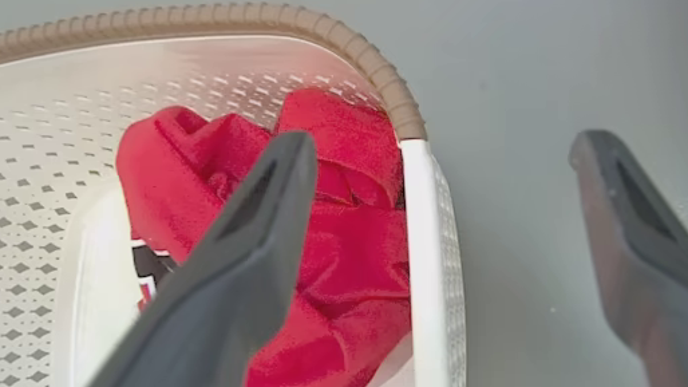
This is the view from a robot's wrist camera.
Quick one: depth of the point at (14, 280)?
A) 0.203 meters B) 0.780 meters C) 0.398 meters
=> C
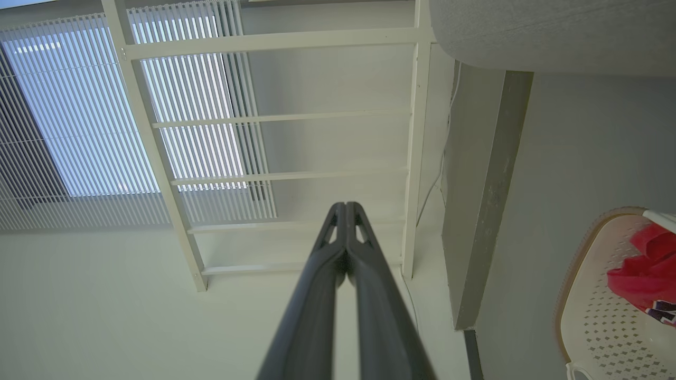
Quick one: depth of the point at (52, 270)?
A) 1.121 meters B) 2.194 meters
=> A
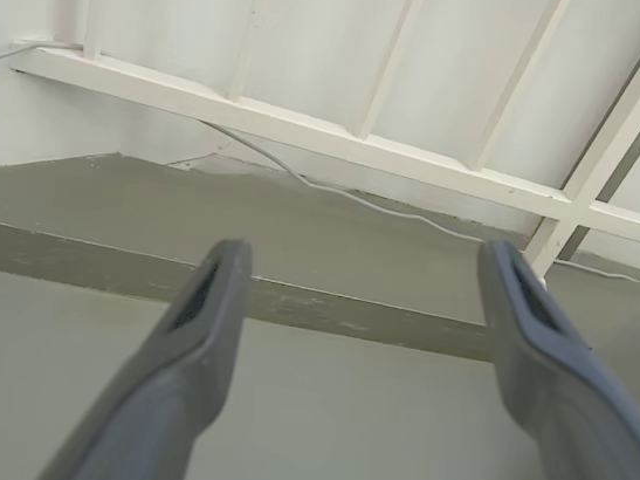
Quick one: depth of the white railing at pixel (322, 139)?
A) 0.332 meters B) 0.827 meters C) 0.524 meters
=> B
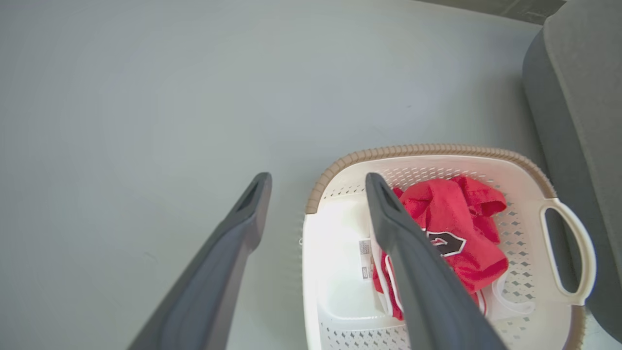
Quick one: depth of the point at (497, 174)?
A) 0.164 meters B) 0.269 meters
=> B
